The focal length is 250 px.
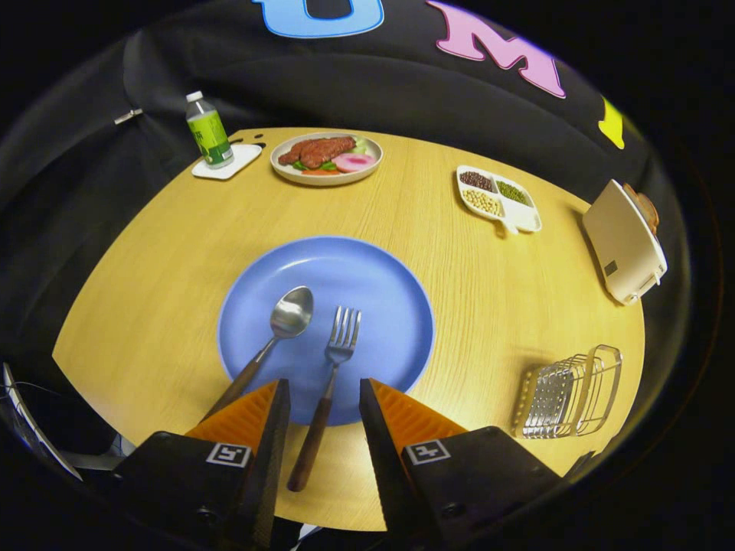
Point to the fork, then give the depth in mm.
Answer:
(331, 376), 202 mm

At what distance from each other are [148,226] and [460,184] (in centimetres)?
56.3

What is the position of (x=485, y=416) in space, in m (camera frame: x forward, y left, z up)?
(0.194, -0.127, -0.157)

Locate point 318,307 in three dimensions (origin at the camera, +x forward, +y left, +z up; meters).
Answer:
(0.245, 0.049, -0.036)

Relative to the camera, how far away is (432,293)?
10.87 inches

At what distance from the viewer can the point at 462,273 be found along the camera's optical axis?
29.6 cm

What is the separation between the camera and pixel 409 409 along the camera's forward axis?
0.11m

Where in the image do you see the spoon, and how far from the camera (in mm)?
(276,332), 219 mm

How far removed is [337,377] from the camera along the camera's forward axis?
0.20 metres

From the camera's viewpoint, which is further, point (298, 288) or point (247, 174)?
point (247, 174)

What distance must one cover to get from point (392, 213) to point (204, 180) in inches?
14.94

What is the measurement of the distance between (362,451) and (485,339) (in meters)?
0.18

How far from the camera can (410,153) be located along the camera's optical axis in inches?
19.35

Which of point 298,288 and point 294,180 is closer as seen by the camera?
point 298,288

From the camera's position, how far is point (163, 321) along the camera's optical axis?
0.730 ft

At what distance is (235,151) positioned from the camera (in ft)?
1.52

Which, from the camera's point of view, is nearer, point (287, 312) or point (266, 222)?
point (287, 312)

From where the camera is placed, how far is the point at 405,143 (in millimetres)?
529

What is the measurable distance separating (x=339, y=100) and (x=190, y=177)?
427 millimetres
